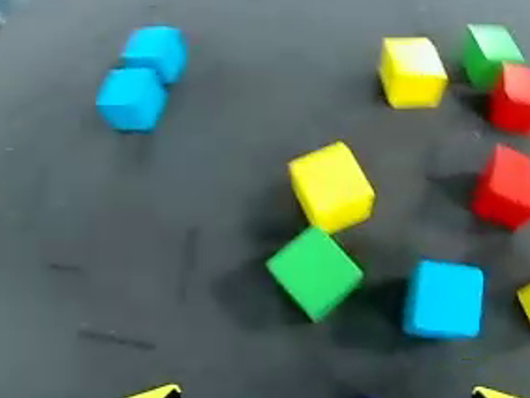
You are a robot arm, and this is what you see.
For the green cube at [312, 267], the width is 3.4 cm.
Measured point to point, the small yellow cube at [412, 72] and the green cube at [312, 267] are 12.7 cm apart.
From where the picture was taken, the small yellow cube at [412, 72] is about 20.6 cm away.
